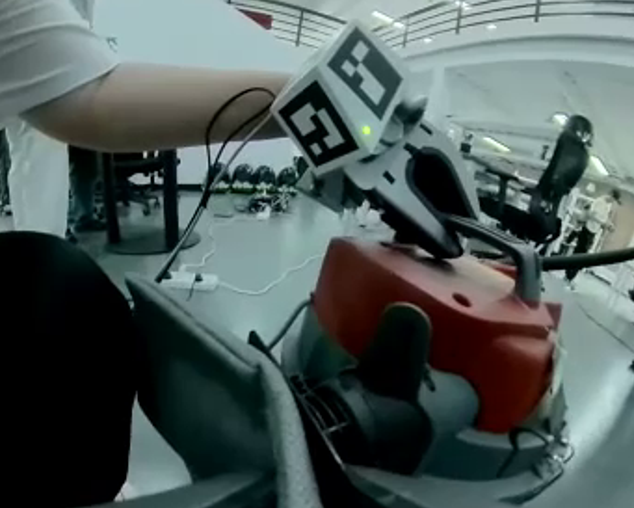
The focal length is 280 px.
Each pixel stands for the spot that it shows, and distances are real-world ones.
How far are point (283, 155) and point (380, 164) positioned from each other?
14.692 feet

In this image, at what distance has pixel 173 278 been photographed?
104.9cm

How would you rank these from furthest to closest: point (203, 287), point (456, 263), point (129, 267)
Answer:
point (129, 267) → point (203, 287) → point (456, 263)

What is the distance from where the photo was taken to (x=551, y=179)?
4.953 ft

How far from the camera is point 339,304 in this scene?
20.9cm

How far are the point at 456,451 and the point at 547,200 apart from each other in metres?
2.042

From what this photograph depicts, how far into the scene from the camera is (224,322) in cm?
85.0

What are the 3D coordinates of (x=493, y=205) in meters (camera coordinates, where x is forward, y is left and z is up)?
(1.859, -1.241, 0.393)

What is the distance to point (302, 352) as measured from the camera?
24.3cm

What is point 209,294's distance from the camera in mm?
1024

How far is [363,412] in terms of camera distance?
0.122 metres

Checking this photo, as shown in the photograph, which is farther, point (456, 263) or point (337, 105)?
point (456, 263)

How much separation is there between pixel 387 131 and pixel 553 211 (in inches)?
78.34

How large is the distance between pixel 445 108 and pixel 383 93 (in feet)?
15.629

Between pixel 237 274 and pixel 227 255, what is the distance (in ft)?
0.880

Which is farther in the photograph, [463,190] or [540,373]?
[463,190]

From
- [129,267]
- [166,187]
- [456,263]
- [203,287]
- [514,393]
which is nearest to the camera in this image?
[514,393]

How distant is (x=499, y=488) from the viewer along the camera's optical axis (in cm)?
13.5

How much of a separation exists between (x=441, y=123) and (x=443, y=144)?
460.3cm

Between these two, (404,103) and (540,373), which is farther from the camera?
(404,103)

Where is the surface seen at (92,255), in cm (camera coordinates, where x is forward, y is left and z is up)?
(129.7, 120.7, 5.2)

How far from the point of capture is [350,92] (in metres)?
0.173

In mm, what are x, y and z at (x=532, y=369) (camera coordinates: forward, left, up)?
(141, -138, -65)
